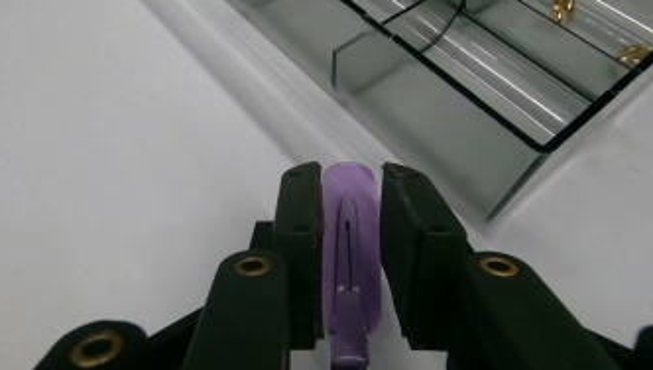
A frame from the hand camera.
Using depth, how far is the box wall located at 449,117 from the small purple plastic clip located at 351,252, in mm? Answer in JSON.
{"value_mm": 38}
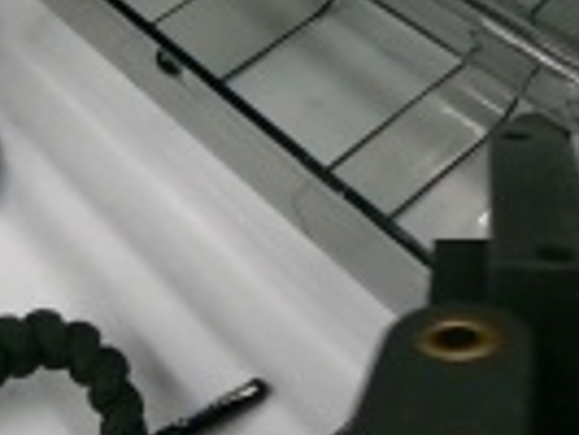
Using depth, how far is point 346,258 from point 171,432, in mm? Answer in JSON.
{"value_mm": 41}
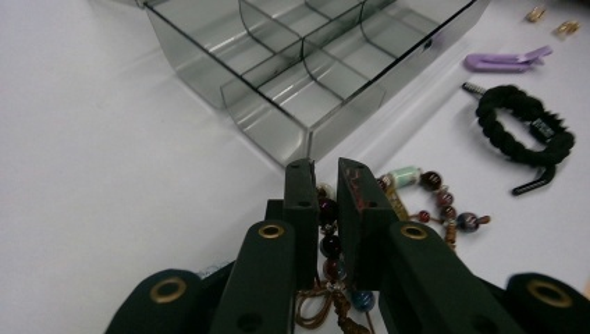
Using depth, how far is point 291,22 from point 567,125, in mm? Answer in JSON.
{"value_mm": 306}
